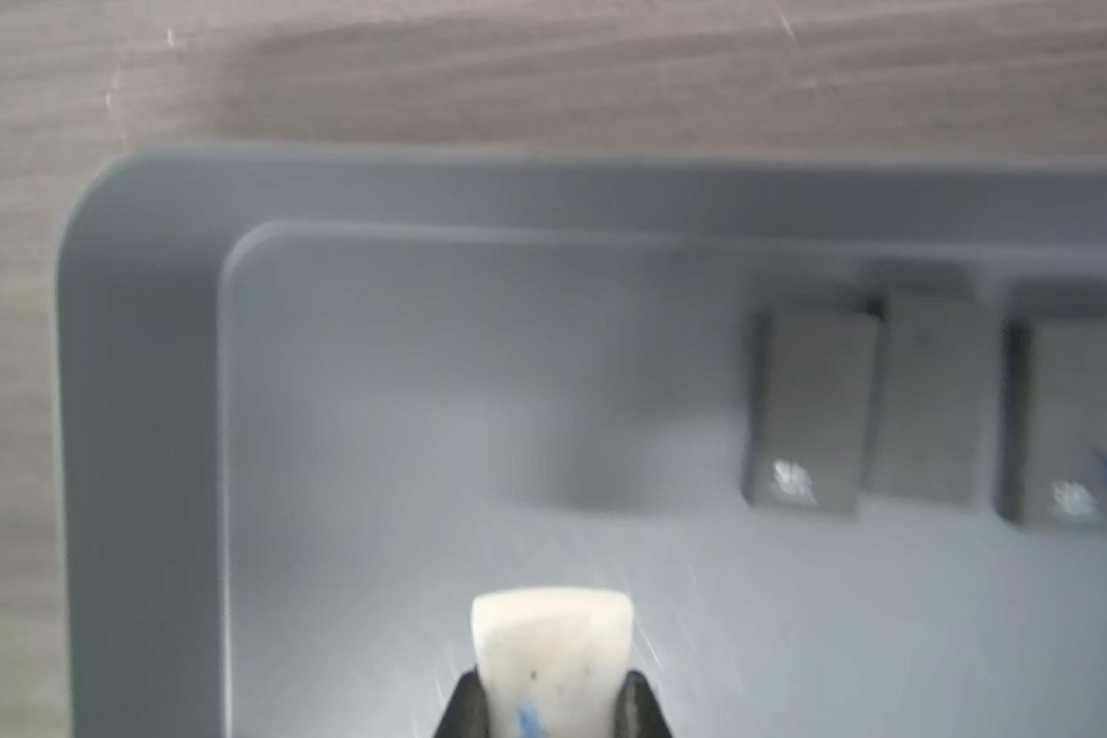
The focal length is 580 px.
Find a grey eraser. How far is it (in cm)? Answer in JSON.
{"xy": [821, 346], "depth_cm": 13.4}
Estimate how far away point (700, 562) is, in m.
0.150
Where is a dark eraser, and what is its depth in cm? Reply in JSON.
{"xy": [941, 356], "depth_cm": 13.1}
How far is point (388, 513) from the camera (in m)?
0.160
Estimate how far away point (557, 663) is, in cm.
8.7
